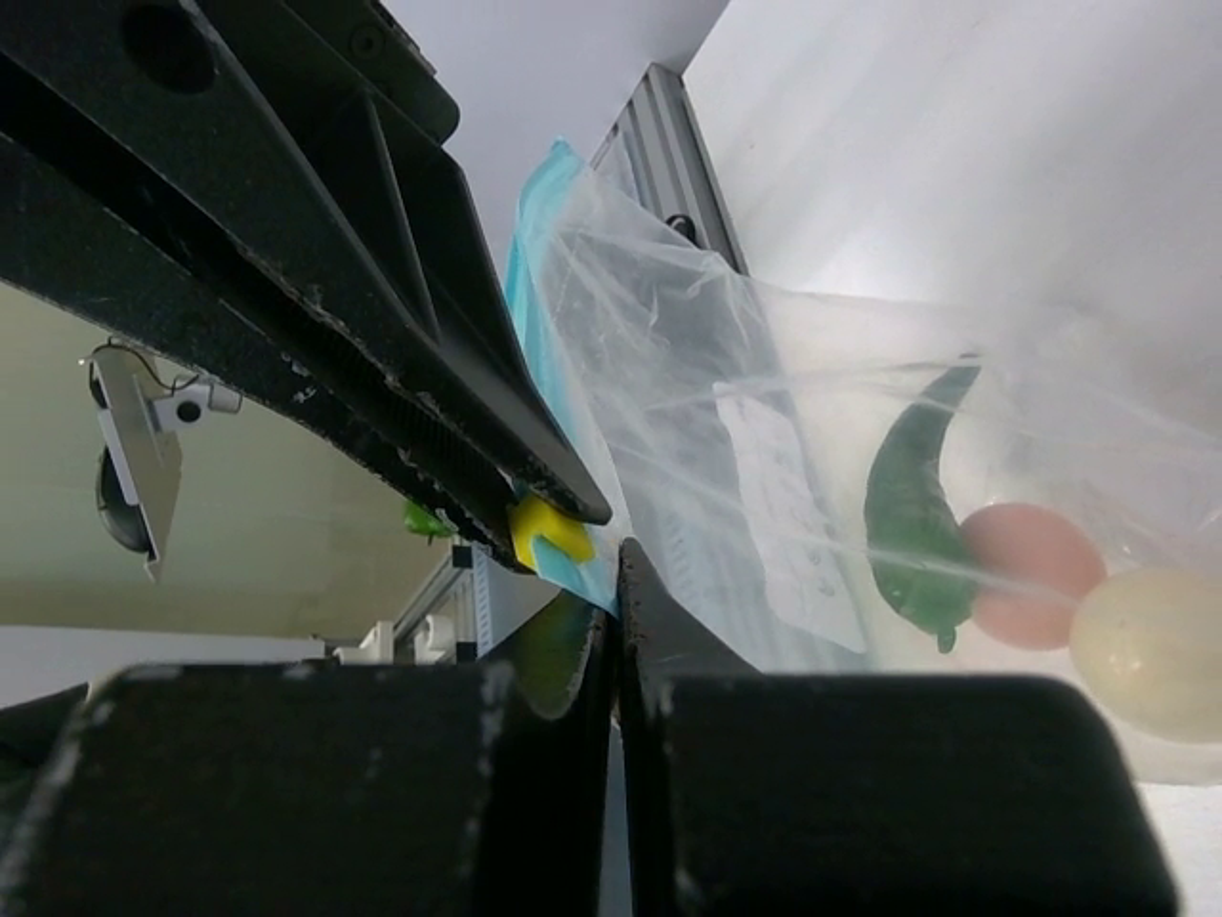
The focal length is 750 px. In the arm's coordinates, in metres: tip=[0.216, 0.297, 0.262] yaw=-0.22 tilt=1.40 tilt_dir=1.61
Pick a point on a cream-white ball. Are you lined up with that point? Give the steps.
Cream-white ball: pixel (1156, 654)
Going straight down, the gripper lands at: (1173, 637)
Gap right in the picture ≈ -0.007 m
Gap up in the picture ≈ -0.006 m
Picture right, in the arm's axes = (cos(yaw), sin(yaw)) = (cos(-0.22), sin(-0.22)) = (0.976, -0.218)
Picture up, in the arm's axes = (-sin(yaw), cos(yaw)) = (0.218, 0.976)
Move = gap right · picture right + gap up · picture up = -0.007 · (0.976, -0.218) + (-0.006) · (0.218, 0.976) = (-0.008, -0.004) m
Goal = tip + move = (0.216, 0.297) + (-0.008, -0.004) = (0.208, 0.293) m
Length of the move = √((-0.008)² + (-0.004)²) = 0.009 m
Lined up (within 0.02 m)? 0.009 < 0.02, so yes
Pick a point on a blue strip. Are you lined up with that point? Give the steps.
Blue strip: pixel (585, 577)
Going straight down, the gripper lands at: (1173, 637)
Gap right in the picture ≈ 0.022 m (as if seen from straight overhead; perspective puts the point's pixel left of the landing spot)
Gap up in the picture ≈ -0.012 m (as if seen from straight overhead; perspective puts the point's pixel above the landing spot)
Picture right, in the arm's axes = (cos(yaw), sin(yaw)) = (cos(-0.22), sin(-0.22)) = (0.976, -0.218)
Picture up, in the arm's axes = (-sin(yaw), cos(yaw)) = (0.218, 0.976)
Move = gap right · picture right + gap up · picture up = 0.022 · (0.976, -0.218) + (-0.012) · (0.218, 0.976) = (0.019, -0.017) m
Goal = tip + move = (0.216, 0.297) + (0.019, -0.017) = (0.235, 0.280) m
Length of the move = √(0.019² + (-0.017)²) = 0.025 m
Lined up (within 0.02 m)? 0.025 ≥ 0.02, so no
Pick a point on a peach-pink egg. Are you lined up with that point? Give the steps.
Peach-pink egg: pixel (1033, 574)
Going straight down, the gripper lands at: (1173, 637)
Gap right in the picture ≈ -0.050 m
Gap up in the picture ≈ 0.034 m
Picture right, in the arm's axes = (cos(yaw), sin(yaw)) = (cos(-0.22), sin(-0.22)) = (0.976, -0.218)
Picture up, in the arm's axes = (-sin(yaw), cos(yaw)) = (0.218, 0.976)
Move = gap right · picture right + gap up · picture up = -0.050 · (0.976, -0.218) + 0.034 · (0.218, 0.976) = (-0.041, 0.044) m
Goal = tip + move = (0.216, 0.297) + (-0.041, 0.044) = (0.175, 0.341) m
Length of the move = √((-0.041)² + 0.044²) = 0.060 m
Lined up (within 0.02 m)? 0.060 ≥ 0.02, so no
